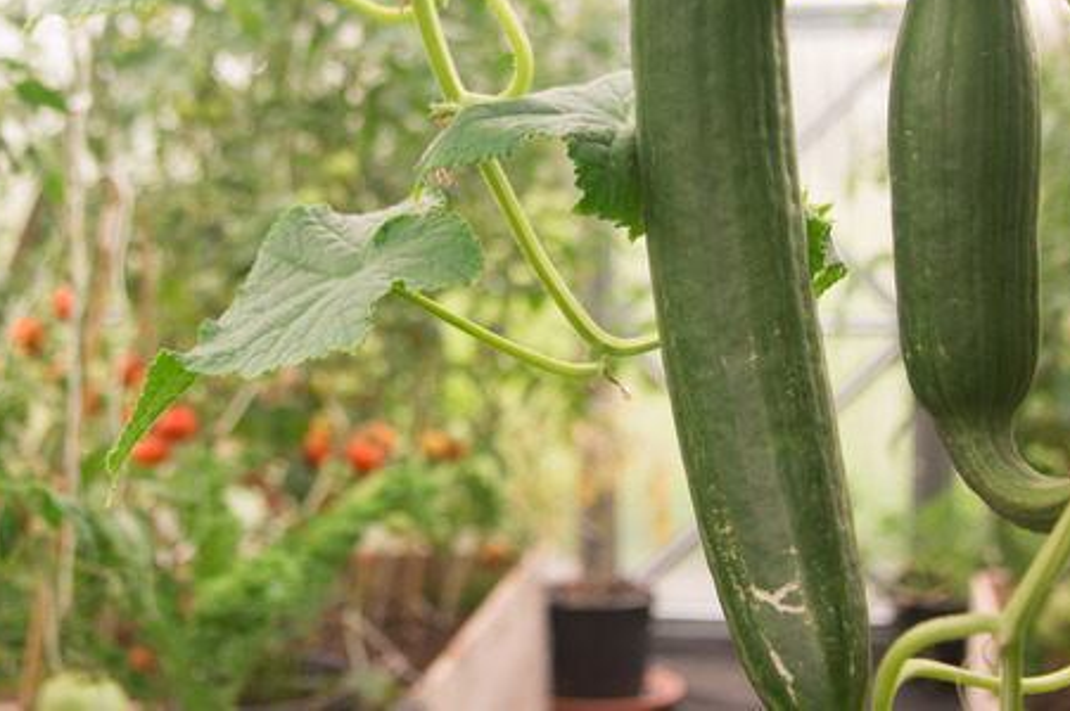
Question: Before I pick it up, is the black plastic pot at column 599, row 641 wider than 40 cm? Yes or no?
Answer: No

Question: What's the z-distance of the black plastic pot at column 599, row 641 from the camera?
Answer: Approximately 321.6 cm

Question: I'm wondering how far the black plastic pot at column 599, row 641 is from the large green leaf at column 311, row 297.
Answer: Approximately 266.7 cm

